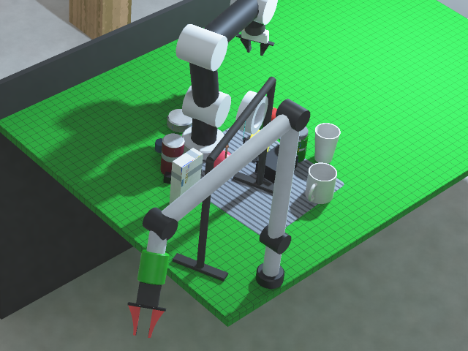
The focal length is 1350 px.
Measured from the camera, the farther of the mug at x=320, y=183 and the surface at x=36, y=216 is the surface at x=36, y=216.
Depth-wise, of the cup at x=325, y=142 and the surface at x=289, y=298, the nearer is the cup at x=325, y=142.
Checking the can at x=171, y=151 against the surface at x=194, y=301, the farther from the camera turns out to be the surface at x=194, y=301.
In this image, the depth of the surface at x=162, y=161 is roughly 4.02 meters.
The actual distance between the cup at x=325, y=142 and the surface at x=194, y=301 is close to 1.07 meters.
